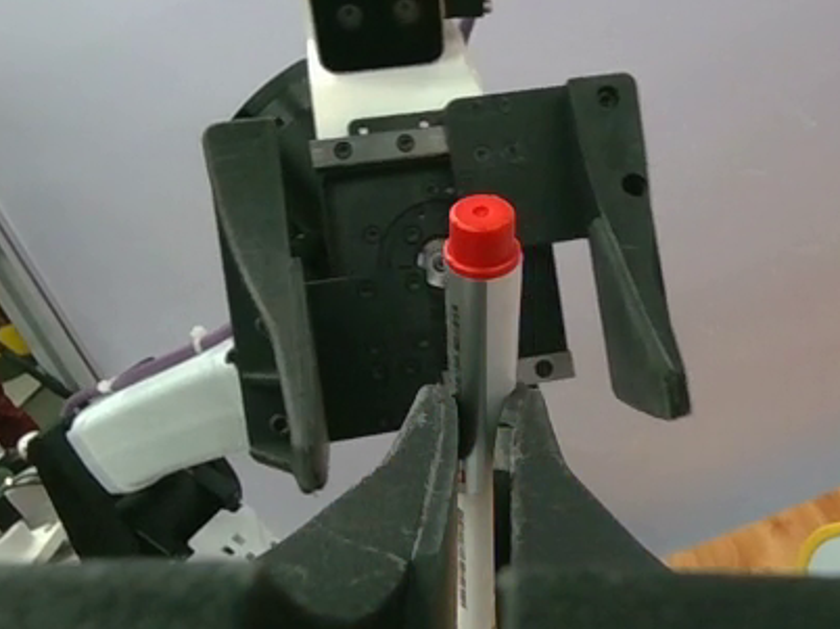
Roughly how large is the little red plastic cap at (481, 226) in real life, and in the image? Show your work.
True size ≈ 1.1 cm
Edge pixels: (481, 195), (481, 278)
Size in pixels = 278 - 195 = 83 px
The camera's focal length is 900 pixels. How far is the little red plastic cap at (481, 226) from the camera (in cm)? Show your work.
Depth = focal length * true size / size in pixels = 900 * 1.1 / 83 = 11.9 cm
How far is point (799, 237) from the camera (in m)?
0.80
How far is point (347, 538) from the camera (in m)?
0.09
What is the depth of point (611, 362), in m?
0.26
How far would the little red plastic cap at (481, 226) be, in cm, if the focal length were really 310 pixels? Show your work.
Depth = focal length * true size / size in pixels = 310 * 1.1 / 83 = 4.1 cm
